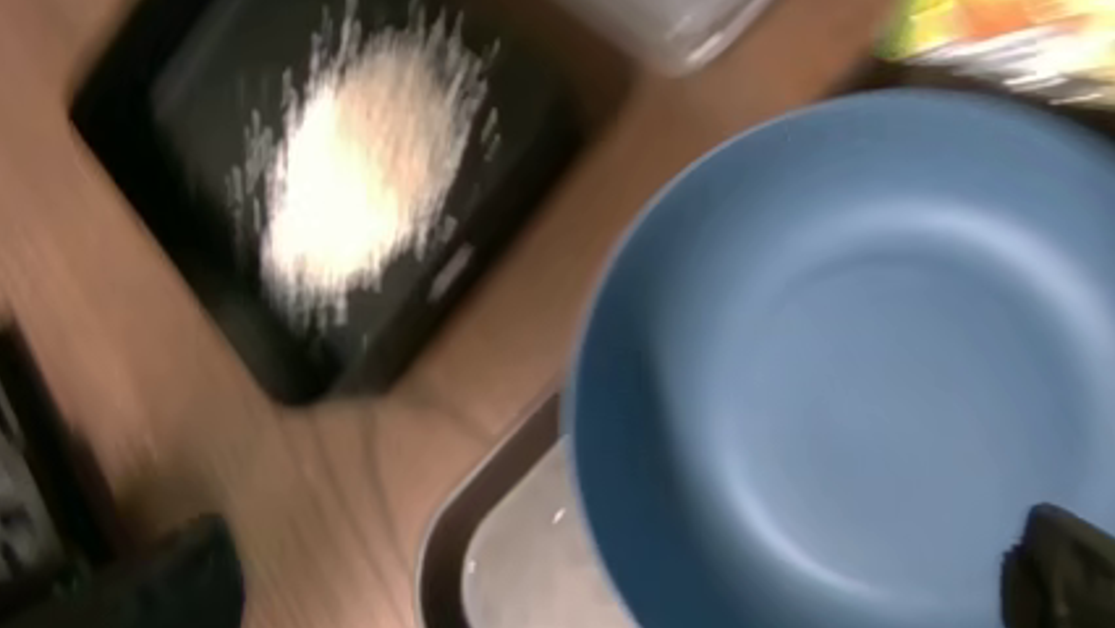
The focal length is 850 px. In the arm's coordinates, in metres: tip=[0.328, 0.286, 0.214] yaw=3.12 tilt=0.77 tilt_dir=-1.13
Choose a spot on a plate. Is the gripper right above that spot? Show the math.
Plate: at (930, 383)
Where the gripper would land: (865, 522)
Error right in the image ≈ 0.024 m
Error up in the image ≈ 0.047 m
Image right, in the arm's axes = (cos(yaw), sin(yaw)) = (cos(3.12), sin(3.12)) = (-1.000, 0.022)
Image up, in the arm's axes = (-sin(yaw), cos(yaw)) = (-0.022, -1.000)
Move = error right * image right + error up * image up = 0.024 * (-1.000, 0.022) + 0.047 * (-0.022, -1.000) = (-0.025, -0.046) m
Goal = tip + move = (0.328, 0.286) + (-0.025, -0.046) = (0.303, 0.240) m
Distance to move = sqrt((-0.025)^2 + (-0.046)^2) = 0.052 m
Lined up (within 0.02 m)? 0.052 >= 0.02, so no
